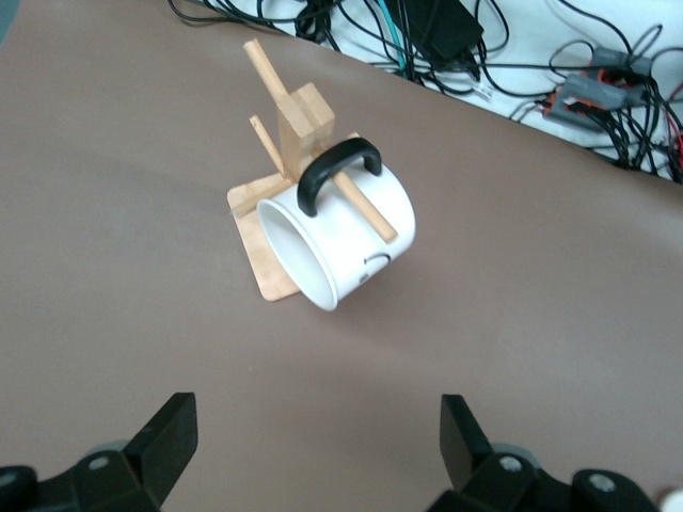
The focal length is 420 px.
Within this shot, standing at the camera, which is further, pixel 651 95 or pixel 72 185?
pixel 651 95

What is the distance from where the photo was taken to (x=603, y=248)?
0.62 m

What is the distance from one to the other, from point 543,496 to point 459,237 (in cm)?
51.8

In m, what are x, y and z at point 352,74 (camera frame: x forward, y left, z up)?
(0.607, -0.012, 0.275)

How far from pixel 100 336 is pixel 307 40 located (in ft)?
1.65

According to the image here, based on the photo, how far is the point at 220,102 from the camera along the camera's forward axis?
1.912 feet

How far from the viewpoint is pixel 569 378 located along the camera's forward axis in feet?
1.92

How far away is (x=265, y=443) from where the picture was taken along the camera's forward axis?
1.742 ft

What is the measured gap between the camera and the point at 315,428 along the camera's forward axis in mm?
540

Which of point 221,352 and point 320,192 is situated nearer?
point 320,192

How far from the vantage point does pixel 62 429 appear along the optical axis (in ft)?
1.67

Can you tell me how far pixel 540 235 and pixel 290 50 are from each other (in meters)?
0.46

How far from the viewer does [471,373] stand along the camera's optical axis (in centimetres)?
57.1

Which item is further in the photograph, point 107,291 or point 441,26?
point 441,26

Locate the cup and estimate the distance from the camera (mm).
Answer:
[352,241], 276 mm

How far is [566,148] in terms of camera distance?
2.063ft

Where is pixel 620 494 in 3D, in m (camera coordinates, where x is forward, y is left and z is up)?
(0.091, -0.061, -0.052)

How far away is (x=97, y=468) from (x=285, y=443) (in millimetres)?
470
